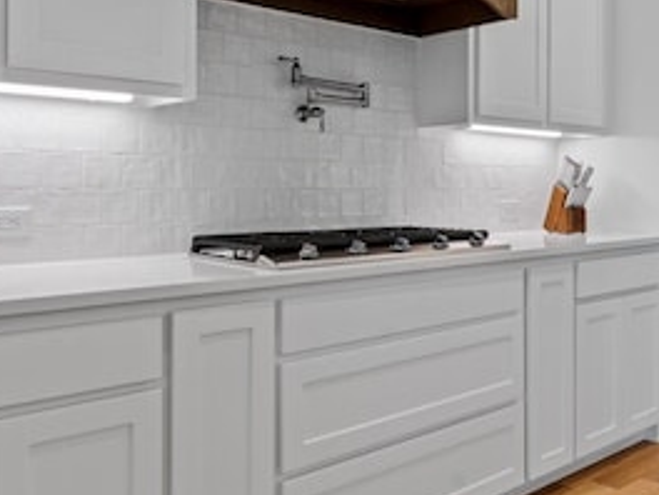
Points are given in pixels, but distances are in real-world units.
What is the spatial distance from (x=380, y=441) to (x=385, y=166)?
1.16 m

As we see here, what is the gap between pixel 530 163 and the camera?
3659 millimetres

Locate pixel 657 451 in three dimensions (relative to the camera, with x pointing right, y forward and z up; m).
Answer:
(1.39, 3.30, -0.87)

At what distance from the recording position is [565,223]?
3212mm

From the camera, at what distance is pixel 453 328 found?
99.4 inches

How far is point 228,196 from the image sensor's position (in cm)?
276

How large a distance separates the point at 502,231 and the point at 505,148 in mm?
372

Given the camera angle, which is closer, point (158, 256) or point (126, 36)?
point (126, 36)

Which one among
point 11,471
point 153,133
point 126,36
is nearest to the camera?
point 11,471

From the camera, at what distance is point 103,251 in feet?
8.28

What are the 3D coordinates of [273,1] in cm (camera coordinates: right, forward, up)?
(-17, 277, 82)

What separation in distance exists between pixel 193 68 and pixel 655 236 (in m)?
2.04

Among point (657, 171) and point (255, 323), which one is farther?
point (657, 171)

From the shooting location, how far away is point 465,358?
2.57 m

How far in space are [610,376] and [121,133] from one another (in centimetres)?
199

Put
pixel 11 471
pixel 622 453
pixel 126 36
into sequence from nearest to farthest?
pixel 11 471
pixel 126 36
pixel 622 453

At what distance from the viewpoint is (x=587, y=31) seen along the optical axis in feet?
11.2

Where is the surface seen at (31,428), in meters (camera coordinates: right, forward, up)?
(-0.57, 1.80, -0.35)

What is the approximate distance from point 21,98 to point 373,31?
125 centimetres

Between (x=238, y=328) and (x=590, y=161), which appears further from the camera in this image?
(x=590, y=161)

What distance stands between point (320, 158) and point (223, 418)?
3.87 ft

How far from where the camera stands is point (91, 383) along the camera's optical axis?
6.09ft

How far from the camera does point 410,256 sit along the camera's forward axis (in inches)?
95.5
